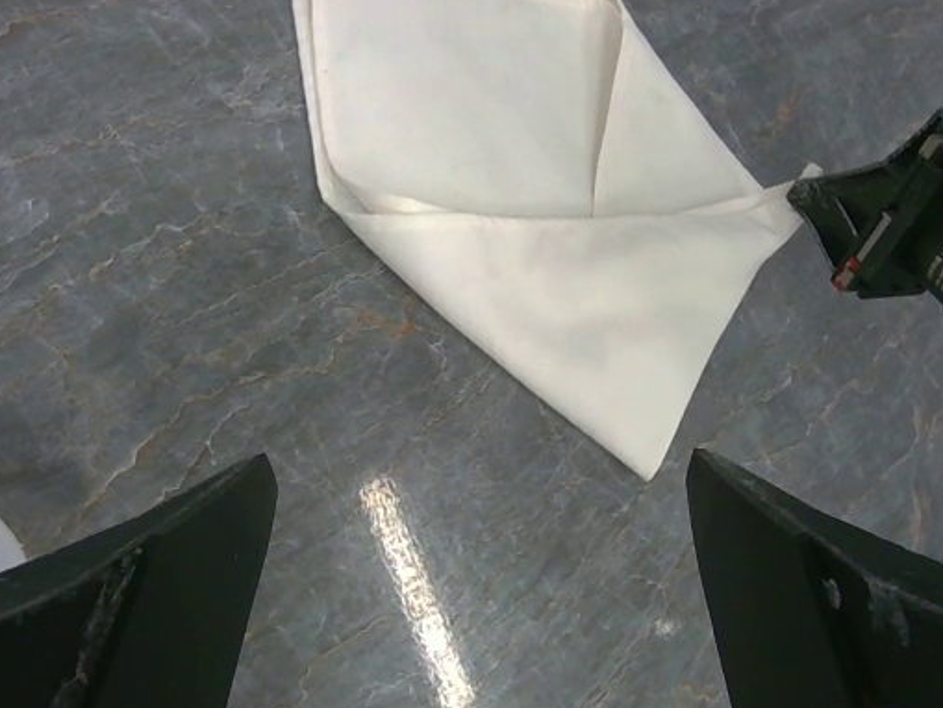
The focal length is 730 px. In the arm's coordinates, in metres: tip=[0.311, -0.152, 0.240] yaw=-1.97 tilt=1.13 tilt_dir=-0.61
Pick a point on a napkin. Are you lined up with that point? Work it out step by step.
Napkin: pixel (510, 149)
Going straight down, the gripper lands at: (293, 506)
Gap right in the image ≈ 0.116 m
Gap up in the image ≈ 0.213 m
Image right, in the arm's axes = (cos(yaw), sin(yaw)) = (cos(-1.97), sin(-1.97)) = (-0.389, -0.921)
Image up, in the arm's axes = (-sin(yaw), cos(yaw)) = (0.921, -0.389)
Move = gap right * image right + gap up * image up = 0.116 * (-0.389, -0.921) + 0.213 * (0.921, -0.389) = (0.151, -0.190) m
Goal = tip + move = (0.311, -0.152) + (0.151, -0.190) = (0.462, -0.342) m
Length of the move = sqrt(0.151^2 + (-0.190)^2) = 0.243 m
Lined up (within 0.02 m)? 0.243 >= 0.02, so no
